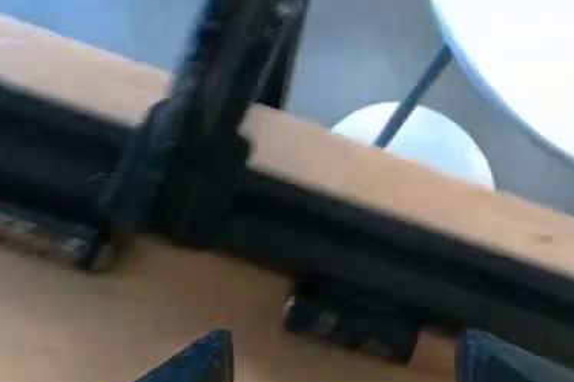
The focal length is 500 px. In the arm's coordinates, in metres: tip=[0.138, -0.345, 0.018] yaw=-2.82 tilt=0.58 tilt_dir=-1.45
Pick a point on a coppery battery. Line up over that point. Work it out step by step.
Coppery battery: at (68, 241)
Where the gripper would land: (340, 350)
Gap right in the image ≈ -0.065 m
Gap up in the image ≈ 0.025 m
Image right, in the arm's axes = (cos(yaw), sin(yaw)) = (cos(-2.82), sin(-2.82)) = (-0.949, -0.316)
Image up, in the arm's axes = (-sin(yaw), cos(yaw)) = (0.316, -0.949)
Move = gap right × image right + gap up × image up = -0.065 × (-0.949, -0.316) + 0.025 × (0.316, -0.949) = (0.070, -0.003) m
Target = tip + move = (0.138, -0.345) + (0.070, -0.003) = (0.208, -0.348) m
Distance to move = √(0.070² + (-0.003)²) = 0.070 m
Lined up before the move (within 0.02 m)? 0.070 ≥ 0.02, so no
